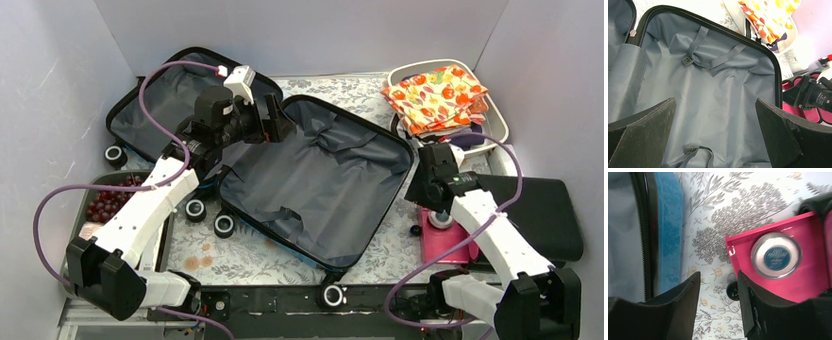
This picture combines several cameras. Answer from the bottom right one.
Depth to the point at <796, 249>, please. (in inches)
About 7.1 in from the camera.
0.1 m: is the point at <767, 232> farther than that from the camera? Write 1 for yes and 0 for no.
1
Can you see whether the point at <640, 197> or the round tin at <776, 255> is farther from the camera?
The round tin at <776, 255> is more distant.
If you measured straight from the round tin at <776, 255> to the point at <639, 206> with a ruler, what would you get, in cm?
Straight line: 15.9 cm.
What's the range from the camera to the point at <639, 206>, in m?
About 0.090 m from the camera.
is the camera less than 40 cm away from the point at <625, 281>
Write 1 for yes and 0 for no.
1
